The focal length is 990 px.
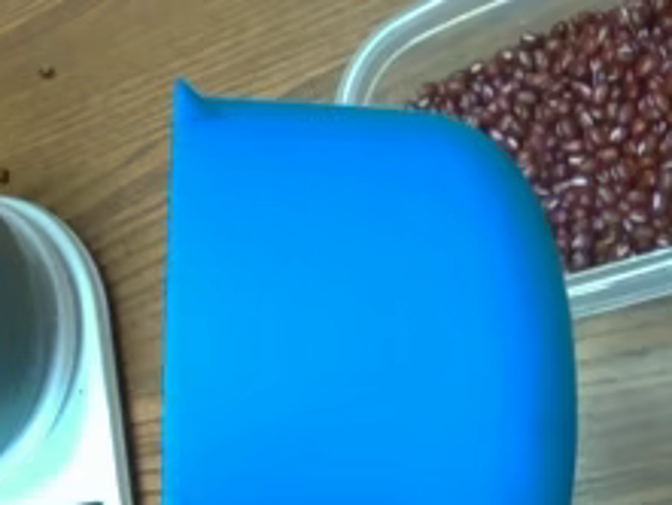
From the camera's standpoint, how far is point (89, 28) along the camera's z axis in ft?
1.64

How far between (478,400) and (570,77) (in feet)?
0.90

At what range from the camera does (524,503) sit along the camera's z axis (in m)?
0.10

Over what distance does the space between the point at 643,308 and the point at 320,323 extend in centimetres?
30.0

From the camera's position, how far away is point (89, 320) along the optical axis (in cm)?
44.0

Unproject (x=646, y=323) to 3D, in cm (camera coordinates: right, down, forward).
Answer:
(11.0, 2.7, 37.4)

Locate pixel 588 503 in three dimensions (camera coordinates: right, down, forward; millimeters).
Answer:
(90, 92, 369)

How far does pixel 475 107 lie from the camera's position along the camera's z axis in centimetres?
37.4

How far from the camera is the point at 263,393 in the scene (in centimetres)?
9.3

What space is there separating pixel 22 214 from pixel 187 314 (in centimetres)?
39.6

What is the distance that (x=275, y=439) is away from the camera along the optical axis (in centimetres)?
9.2

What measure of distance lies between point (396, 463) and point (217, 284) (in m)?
0.02

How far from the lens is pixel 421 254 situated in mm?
103

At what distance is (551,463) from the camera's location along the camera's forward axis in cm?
10.1

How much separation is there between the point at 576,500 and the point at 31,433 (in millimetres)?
227

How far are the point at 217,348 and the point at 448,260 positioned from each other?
0.03 m

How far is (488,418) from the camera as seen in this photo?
0.323 ft

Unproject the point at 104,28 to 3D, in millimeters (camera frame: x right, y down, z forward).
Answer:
(-118, -113, 497)
